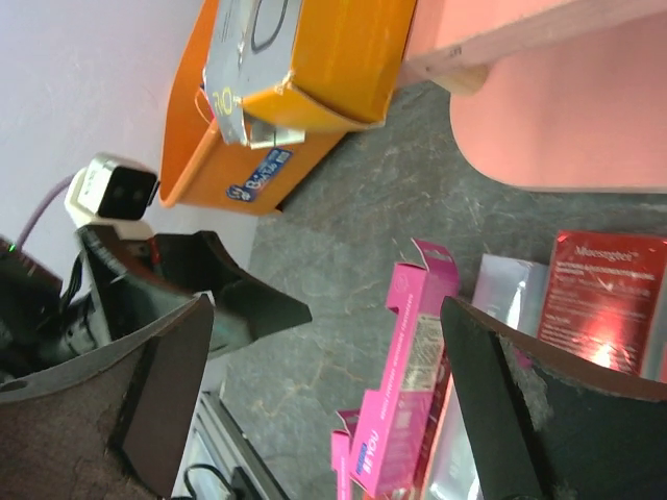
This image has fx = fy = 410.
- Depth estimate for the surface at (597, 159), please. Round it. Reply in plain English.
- It's about 9 inches away.
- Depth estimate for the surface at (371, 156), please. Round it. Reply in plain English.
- It's about 18 inches away.
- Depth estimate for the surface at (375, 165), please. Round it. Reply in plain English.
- It's about 18 inches away.
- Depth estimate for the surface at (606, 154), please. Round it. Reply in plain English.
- It's about 9 inches away.
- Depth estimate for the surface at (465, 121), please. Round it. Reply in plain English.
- It's about 13 inches away.
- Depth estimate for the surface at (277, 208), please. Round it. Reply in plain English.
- It's about 25 inches away.
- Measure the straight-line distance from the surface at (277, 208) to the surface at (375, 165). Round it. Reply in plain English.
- Somewhere around 9 inches.
